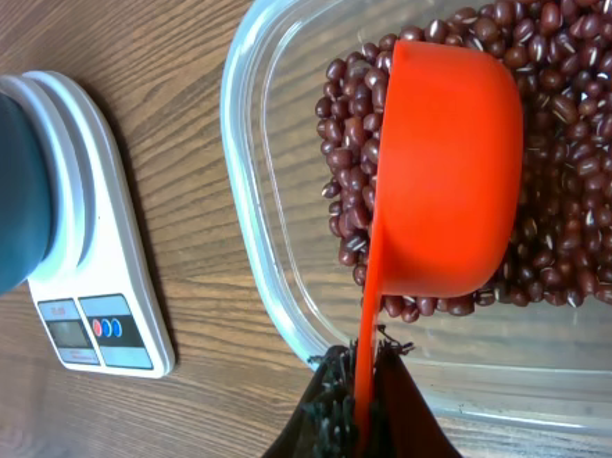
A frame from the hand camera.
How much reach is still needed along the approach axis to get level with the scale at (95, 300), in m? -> Around 0.179 m forward.
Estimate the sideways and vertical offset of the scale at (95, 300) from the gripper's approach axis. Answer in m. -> It's 0.192 m left and 0.115 m down in the gripper's frame.
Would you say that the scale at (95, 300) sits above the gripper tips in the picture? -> Yes.
